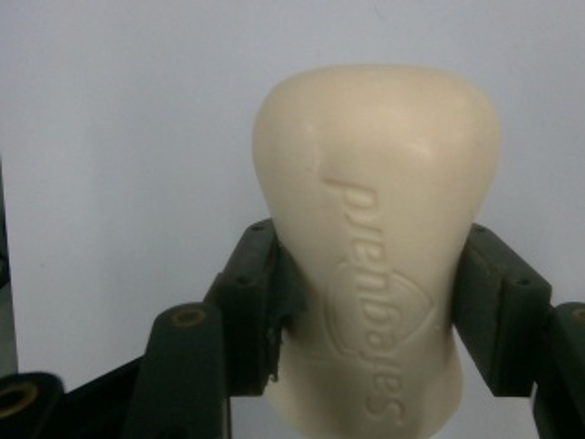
The point at 313,19 appears at a camera distance of 17.9 cm.
Between the point at 353,328 and the point at 52,235, the lens is nearest to the point at 353,328.
The point at 499,335 appears at a camera distance of 6.9 cm.
